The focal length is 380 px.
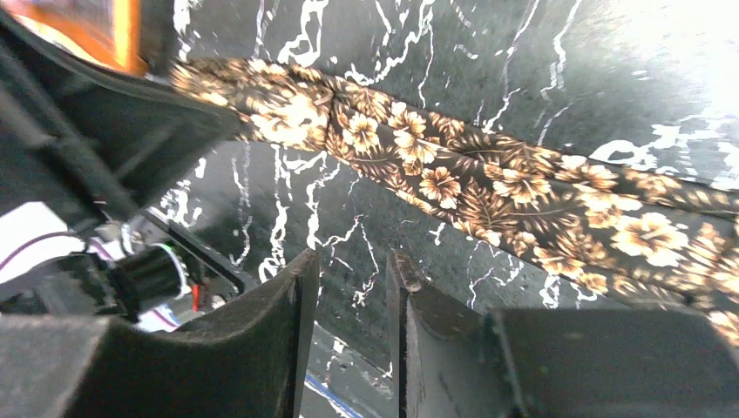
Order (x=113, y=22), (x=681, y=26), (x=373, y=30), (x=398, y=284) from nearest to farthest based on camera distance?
(x=398, y=284), (x=681, y=26), (x=373, y=30), (x=113, y=22)

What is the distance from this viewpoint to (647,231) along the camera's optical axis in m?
0.161

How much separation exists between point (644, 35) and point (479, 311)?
16.0 cm

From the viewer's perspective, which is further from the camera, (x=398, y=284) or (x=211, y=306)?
(x=211, y=306)

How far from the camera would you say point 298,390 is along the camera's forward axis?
0.114 m

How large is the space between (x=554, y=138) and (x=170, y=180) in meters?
0.194

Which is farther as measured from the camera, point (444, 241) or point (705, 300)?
point (444, 241)

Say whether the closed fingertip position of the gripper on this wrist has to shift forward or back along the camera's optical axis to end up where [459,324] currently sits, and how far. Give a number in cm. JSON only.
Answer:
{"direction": "back", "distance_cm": 7.5}

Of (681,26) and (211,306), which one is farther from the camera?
(211,306)

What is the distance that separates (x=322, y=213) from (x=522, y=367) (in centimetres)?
25.0

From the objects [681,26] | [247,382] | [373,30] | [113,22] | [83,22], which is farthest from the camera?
[83,22]

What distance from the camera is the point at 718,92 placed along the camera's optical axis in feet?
0.475

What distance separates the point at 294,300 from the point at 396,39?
163 millimetres

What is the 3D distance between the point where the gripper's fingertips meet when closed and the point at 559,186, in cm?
10.4

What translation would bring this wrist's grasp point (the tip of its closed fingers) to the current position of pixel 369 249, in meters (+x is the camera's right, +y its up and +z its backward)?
(0.008, -0.008, -0.115)

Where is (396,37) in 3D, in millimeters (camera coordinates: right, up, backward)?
(14, 98, -209)

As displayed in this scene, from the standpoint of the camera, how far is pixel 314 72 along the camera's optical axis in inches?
9.28

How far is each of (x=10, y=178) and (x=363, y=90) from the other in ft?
0.548

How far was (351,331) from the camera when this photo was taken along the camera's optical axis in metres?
0.299

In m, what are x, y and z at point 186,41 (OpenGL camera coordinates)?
(-0.151, 0.140, -0.306)

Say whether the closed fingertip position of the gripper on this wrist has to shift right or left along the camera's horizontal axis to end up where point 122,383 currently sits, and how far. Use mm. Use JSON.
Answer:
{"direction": "left", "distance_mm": 18}

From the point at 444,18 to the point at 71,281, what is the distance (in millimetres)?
343

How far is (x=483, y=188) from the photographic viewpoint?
0.197 m

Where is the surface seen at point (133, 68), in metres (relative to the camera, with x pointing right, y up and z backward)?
(-0.205, 0.126, -0.325)

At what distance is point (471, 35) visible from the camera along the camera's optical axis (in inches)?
7.38

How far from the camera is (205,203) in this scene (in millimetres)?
359

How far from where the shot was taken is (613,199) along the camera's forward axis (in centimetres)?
16.5
